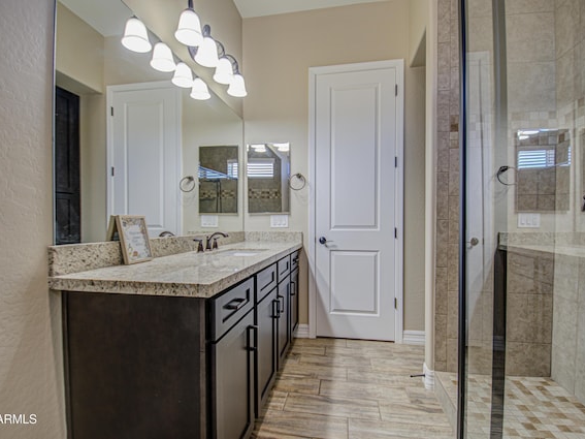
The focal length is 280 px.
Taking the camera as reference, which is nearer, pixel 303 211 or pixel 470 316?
pixel 470 316

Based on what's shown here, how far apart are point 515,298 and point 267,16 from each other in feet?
10.1

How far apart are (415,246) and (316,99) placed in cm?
164

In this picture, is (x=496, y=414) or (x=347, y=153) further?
(x=347, y=153)

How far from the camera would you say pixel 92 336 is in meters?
1.02

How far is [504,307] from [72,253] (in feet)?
6.59

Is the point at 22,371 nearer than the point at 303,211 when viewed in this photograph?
Yes

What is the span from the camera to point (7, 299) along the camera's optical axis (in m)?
0.87

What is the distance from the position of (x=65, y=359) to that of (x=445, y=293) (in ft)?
6.52

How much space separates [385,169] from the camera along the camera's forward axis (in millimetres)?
2525

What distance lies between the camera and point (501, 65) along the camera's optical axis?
54.9 inches

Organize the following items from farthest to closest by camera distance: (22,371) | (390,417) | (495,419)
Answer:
(390,417) → (495,419) → (22,371)

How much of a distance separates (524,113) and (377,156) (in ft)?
3.58

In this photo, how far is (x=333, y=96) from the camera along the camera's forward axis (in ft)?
8.63

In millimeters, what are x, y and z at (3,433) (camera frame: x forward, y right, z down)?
(856, -880, 650)

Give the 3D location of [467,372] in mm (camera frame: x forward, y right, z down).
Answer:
(1332, 837, 729)

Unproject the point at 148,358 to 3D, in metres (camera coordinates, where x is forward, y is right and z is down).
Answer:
(0.98, -0.50, 0.49)

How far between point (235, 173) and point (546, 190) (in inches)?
89.9

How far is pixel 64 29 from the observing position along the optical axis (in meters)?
1.07

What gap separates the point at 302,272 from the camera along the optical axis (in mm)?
2693

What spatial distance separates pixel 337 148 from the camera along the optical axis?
103 inches

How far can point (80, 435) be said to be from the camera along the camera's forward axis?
3.42ft

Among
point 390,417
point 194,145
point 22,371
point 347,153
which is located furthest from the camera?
point 347,153
